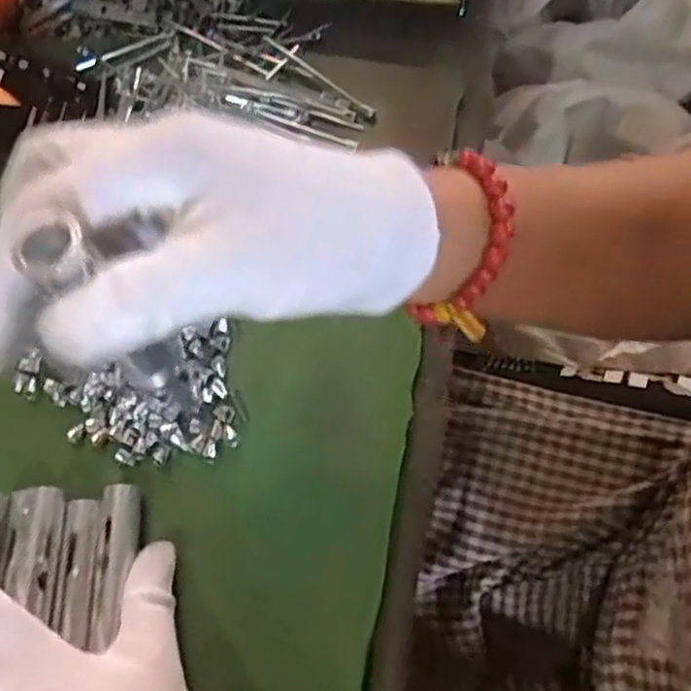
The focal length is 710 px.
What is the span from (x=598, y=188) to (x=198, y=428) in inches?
8.46

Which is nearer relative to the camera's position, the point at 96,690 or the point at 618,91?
the point at 96,690

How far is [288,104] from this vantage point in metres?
0.418

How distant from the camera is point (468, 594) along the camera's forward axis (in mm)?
474

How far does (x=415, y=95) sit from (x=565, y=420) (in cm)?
22.6

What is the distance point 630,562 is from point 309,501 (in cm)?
19.8

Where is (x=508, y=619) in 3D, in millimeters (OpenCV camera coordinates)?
(105, 177, 480)

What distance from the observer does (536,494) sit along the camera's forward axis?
461 millimetres

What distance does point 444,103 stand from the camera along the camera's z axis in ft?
1.355

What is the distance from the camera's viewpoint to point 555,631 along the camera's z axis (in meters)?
0.473

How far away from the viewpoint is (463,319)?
0.265 m

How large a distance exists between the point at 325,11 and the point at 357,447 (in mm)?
284

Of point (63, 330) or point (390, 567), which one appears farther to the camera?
point (390, 567)

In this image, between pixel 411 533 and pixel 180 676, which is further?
pixel 411 533

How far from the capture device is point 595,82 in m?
0.777

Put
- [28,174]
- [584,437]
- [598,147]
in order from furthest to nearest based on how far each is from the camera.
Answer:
[598,147] → [584,437] → [28,174]

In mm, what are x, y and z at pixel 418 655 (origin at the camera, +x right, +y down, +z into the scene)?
(47, 199, 476)

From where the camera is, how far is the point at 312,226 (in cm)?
20.5

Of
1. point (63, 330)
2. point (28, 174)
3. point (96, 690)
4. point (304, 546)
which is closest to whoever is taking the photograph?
point (63, 330)

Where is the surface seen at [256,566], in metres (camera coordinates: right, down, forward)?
(-0.041, 0.099, 0.326)

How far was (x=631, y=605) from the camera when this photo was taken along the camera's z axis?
39.3 centimetres

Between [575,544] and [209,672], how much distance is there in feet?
0.825

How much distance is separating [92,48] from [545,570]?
1.481ft
